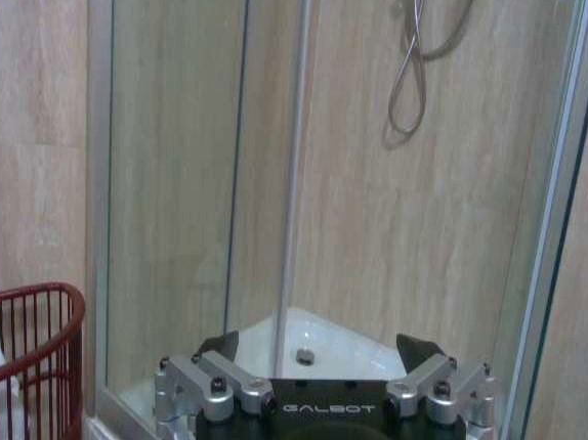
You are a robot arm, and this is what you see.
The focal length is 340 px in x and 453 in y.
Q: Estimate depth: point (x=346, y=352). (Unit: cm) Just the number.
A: 127.6
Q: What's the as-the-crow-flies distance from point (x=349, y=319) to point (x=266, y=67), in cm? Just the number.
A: 78.4
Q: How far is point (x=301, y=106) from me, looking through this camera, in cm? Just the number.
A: 134.1
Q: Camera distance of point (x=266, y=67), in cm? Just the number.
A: 115.0
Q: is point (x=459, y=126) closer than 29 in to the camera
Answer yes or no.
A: no
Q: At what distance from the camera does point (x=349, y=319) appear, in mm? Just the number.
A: 1339
